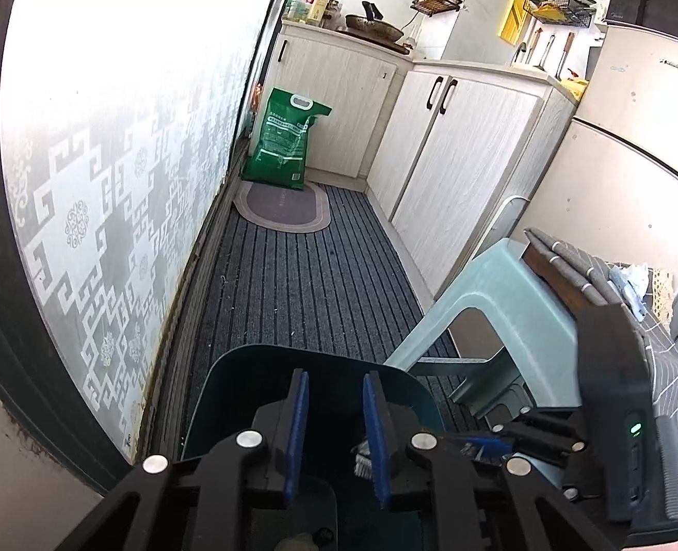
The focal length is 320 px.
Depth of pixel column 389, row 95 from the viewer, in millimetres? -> Roughly 1249 millimetres.
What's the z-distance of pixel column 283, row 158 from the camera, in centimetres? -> Roughly 123.0 centimetres.
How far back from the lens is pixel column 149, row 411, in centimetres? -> Roughly 32.5 centimetres.
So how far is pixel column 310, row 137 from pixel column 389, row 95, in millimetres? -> Roughly 408 millimetres.
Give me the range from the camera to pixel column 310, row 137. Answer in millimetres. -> Roughly 1336 millimetres.
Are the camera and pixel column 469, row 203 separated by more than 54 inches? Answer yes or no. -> No.
